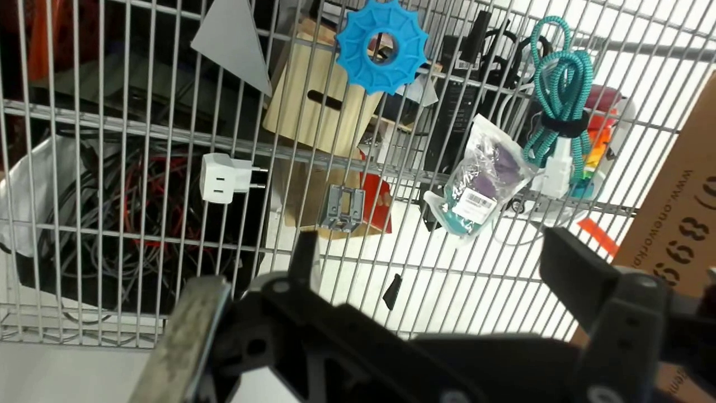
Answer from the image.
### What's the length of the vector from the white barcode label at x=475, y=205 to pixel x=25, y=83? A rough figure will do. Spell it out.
four hundred eighty-two millimetres

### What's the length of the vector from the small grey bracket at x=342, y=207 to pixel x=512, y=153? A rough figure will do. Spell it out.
two hundred five millimetres

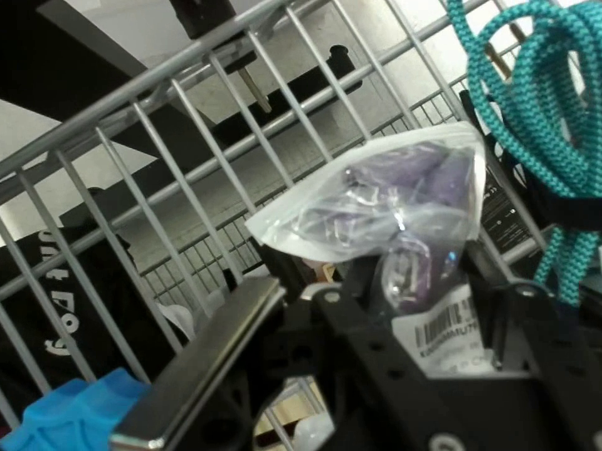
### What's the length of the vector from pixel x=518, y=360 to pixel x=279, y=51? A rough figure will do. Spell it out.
nine hundred twenty-four millimetres

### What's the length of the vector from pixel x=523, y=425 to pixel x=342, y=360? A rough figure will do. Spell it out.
thirty-nine millimetres

